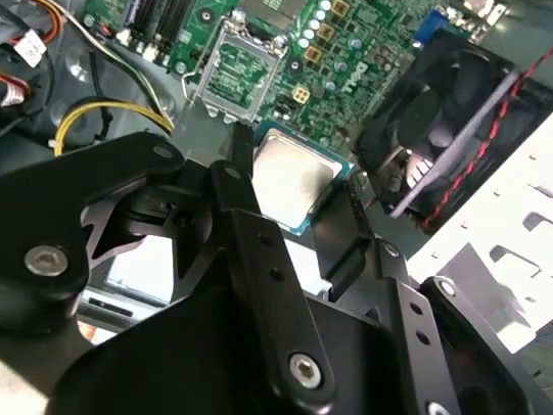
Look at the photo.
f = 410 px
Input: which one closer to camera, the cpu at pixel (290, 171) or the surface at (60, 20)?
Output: the cpu at pixel (290, 171)
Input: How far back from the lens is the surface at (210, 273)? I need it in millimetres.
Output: 91 mm
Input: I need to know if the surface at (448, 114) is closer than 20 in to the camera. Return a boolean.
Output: true
